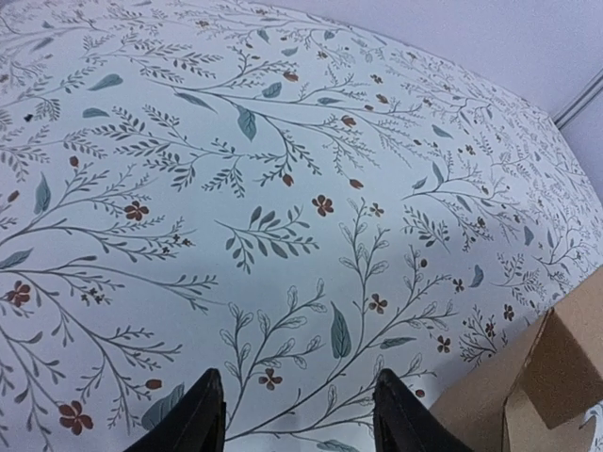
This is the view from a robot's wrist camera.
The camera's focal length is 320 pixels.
- Could you check if the point at column 65, row 333 is closer to the camera than 10 inches? Reply YES or NO.
- YES
- Can you measure the point at column 204, row 54 to the point at column 413, row 286? (Unit: inches)
- 11.1 inches
- Report the depth value at the point at column 413, row 286. (Unit: inches)
- 8.7 inches
- Of the point at column 204, row 54 and the point at column 278, row 379, which one is farther from the camera?
- The point at column 204, row 54
- What's the camera depth reading for the point at column 344, row 403? (Unit: inches)
- 6.5 inches
